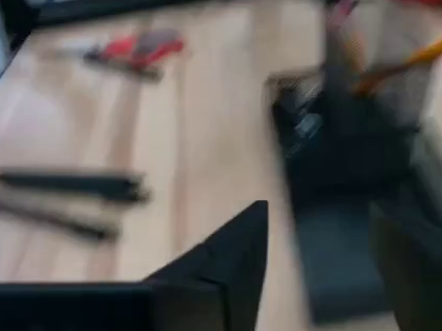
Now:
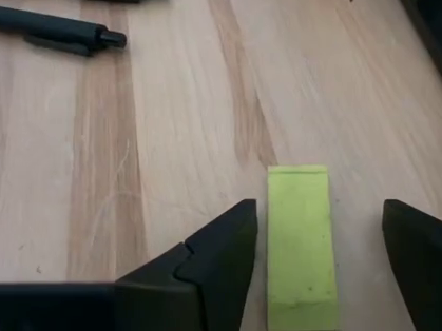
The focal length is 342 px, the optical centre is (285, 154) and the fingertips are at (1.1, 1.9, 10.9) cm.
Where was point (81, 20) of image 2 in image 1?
[100, 219]
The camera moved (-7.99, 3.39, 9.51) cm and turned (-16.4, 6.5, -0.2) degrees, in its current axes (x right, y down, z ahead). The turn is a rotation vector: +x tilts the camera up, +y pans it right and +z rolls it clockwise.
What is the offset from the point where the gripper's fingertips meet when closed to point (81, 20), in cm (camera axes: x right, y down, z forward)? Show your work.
Match in image 1: (100, 219)
Lens distortion: small
With the camera's turn undone = (100, 219) rotated by (16.4, -6.5, 0.2) degrees = (49, 120)
Parallax in y = 120 - 20 = 100 px
Pixels from centre = 120 - 154 = -34 px
Depth = (focal length * move down - pixels from centre * move ahead) / parallax = (342 * 3.39 - (-34) * 9.51) / 100 = (1159.38 - (-323.34)) / 100 = 1482.72 / 100 = 14.8 cm
Right of the camera = (x - centre x) * depth / focal length = (81 - 285) * 14.8 / 342 = -8.8 cm
Down from the camera = (y - centre y) * depth / focal length = (20 - 154) * 14.8 / 342 = -5.8 cm
Offset = (right, down, depth) - fingertips = (-8.8, -5.8, 14.8) - (1.1, 1.9, 10.9) = (-9.9, -7.7, 3.9) cm
Between the fingers? no
